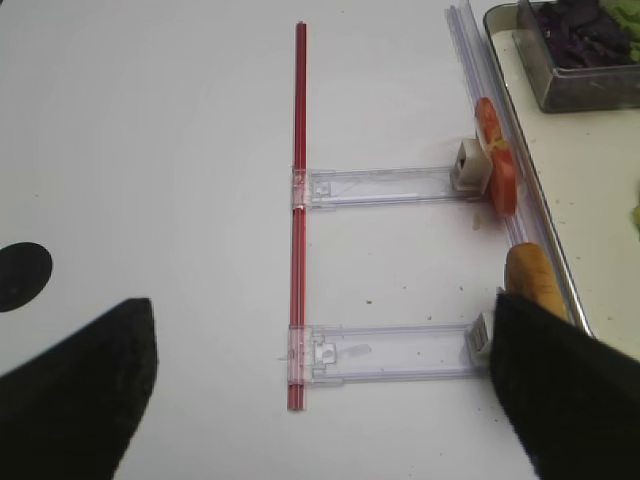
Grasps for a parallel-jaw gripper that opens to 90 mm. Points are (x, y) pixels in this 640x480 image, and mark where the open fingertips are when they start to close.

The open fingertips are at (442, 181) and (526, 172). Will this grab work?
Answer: Yes

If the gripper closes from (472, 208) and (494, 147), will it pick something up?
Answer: No

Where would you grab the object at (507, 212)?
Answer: [[431, 163], [526, 162]]

